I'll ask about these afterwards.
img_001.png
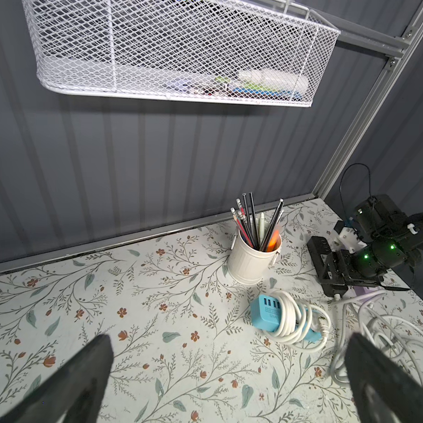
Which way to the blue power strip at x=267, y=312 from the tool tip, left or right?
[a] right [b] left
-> a
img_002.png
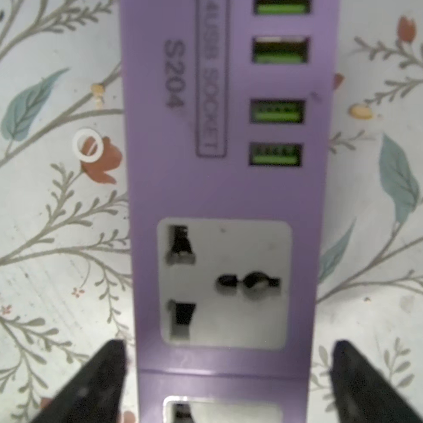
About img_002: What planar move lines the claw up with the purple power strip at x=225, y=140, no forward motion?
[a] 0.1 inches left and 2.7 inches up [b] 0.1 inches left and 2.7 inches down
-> a
